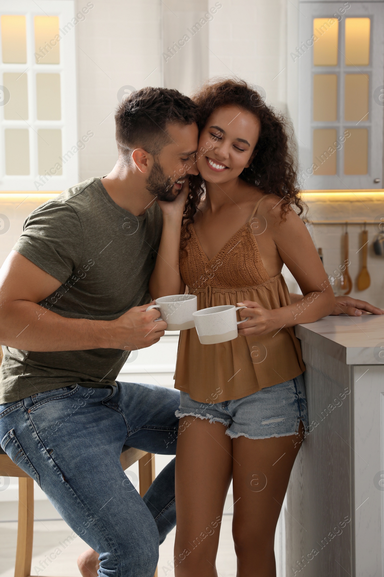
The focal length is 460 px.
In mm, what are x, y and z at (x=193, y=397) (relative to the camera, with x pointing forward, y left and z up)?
(1136, -3, -266)

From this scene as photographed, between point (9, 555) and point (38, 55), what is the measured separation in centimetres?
238

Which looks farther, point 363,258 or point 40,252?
point 363,258

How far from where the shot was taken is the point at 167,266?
48.6 inches

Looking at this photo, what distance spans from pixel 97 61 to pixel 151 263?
1.74 meters

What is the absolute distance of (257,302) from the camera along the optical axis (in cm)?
115

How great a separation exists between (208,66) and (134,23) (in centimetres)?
51

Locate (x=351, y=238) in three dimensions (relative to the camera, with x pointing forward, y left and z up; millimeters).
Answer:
(2793, -962, 302)

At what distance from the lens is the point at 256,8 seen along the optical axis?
8.15ft

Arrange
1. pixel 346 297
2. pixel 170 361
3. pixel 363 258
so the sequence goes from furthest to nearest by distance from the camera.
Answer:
pixel 363 258
pixel 170 361
pixel 346 297

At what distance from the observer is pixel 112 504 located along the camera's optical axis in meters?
0.98

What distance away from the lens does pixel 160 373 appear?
2.35 metres

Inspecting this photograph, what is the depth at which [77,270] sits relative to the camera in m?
1.21

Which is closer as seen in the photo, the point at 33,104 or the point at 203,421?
the point at 203,421

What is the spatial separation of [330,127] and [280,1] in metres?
0.73

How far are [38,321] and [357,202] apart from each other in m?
2.26

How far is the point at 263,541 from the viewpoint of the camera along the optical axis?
3.50 ft

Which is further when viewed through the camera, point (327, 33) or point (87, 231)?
point (327, 33)

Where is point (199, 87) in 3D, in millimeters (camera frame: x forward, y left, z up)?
(2297, -35, 993)

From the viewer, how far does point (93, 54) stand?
8.42 feet

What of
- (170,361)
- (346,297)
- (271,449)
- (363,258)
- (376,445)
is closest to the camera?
(376,445)

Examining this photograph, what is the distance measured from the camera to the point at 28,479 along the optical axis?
1.51m

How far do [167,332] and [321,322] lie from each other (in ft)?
4.32
